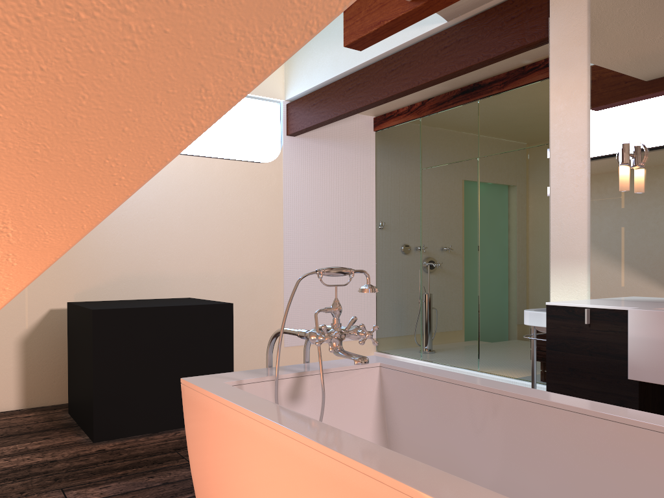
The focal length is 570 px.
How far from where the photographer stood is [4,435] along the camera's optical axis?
3.46 m

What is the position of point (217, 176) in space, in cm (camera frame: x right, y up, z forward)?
(-97, 82, 489)

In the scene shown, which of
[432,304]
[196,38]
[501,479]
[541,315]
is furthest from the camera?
[432,304]

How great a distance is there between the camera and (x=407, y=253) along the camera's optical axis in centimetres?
543

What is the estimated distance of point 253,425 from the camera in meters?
1.44

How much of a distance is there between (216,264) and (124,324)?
1.57 metres

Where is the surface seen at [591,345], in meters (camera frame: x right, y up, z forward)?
(1.08, -0.31, 2.38)

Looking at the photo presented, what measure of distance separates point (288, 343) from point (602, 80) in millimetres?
3438

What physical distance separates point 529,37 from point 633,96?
2.48ft

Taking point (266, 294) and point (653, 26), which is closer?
point (653, 26)

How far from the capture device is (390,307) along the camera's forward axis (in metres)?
5.66

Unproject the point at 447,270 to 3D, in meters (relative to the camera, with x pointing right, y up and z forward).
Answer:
(1.01, 0.01, 5.00)

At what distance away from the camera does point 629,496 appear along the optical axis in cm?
137

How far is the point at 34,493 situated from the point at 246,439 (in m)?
1.69

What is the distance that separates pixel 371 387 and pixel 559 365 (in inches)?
36.8

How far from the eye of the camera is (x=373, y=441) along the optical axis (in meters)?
2.07

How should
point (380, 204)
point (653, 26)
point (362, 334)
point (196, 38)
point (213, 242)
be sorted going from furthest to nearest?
point (380, 204) > point (213, 242) > point (653, 26) > point (362, 334) > point (196, 38)

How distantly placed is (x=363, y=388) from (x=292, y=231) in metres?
3.33

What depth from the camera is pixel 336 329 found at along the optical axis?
6.07 feet

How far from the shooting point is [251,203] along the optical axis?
5063 mm

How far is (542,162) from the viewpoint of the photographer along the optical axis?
13.8 ft

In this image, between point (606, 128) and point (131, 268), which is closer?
point (606, 128)
